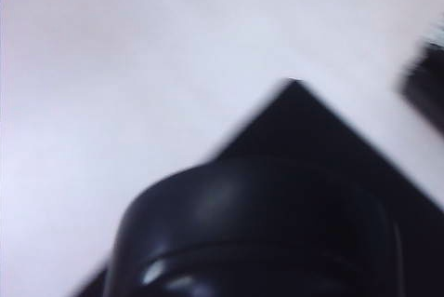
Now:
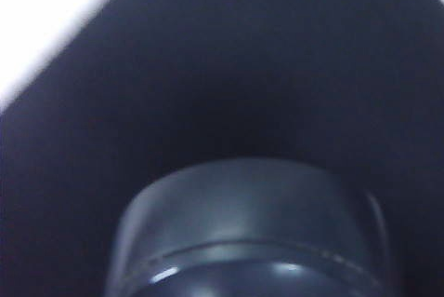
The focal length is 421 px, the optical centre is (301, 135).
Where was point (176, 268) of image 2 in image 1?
moved
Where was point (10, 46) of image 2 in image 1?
[162, 175]
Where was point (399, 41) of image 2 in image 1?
[347, 163]
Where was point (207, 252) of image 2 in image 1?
moved
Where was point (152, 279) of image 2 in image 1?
moved
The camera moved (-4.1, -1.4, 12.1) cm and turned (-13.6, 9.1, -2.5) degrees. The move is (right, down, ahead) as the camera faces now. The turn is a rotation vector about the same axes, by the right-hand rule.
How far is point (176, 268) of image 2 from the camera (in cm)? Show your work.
In image 1: it moved, so can't triangulate
Depth by eye ≈ 7.1 cm
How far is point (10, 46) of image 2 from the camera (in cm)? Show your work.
In image 1: (162, 175)
Lens distortion: small
Without the rotation = (162, 175) rotated by (13.6, -9.1, 2.5) degrees = (82, 65)
Parallax in x = 82 - 10 = 72 px
Pixels from centre = 82 - 301 = -219 px
Depth = (focal length · move right - pixels from centre · move ahead) / parallax = (421 · (-4.1) - (-219) · 12.1) / 72 = (-1726.1 - (-2649.9)) / 72 = 923.8 / 72 = 12.8 cm
